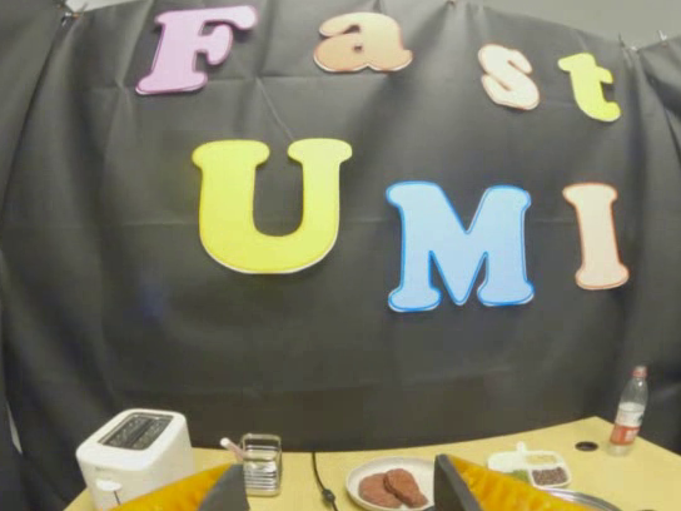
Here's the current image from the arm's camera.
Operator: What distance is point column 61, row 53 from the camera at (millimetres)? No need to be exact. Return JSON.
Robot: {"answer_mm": 821}
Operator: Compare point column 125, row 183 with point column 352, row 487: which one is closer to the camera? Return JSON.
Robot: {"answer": "point column 352, row 487"}
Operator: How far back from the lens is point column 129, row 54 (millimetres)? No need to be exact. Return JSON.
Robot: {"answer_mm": 839}
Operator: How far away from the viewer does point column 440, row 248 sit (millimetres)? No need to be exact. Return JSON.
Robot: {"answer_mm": 886}
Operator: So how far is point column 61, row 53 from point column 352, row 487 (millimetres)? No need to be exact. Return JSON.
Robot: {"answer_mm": 1455}
